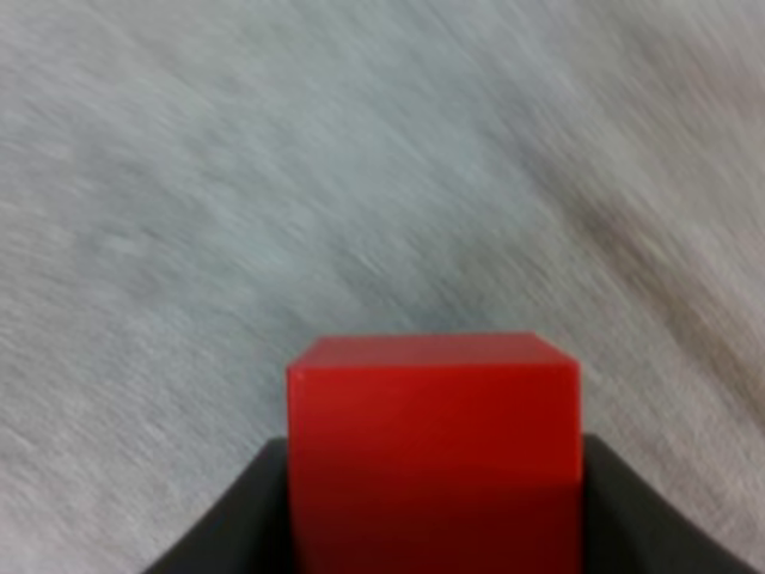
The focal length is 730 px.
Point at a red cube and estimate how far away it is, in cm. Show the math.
Pixel: (436, 445)
Opposite edges: (289, 453), (581, 453)
Apparent size = 581 - 289 = 292 px
Actual size ~ 4.2 cm
Depth = focal length * actual size / apparent size = 730 * 4.2 / 292 = 10.5 cm
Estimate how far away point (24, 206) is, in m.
0.230
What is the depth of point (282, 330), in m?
0.229
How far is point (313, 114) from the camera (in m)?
0.226
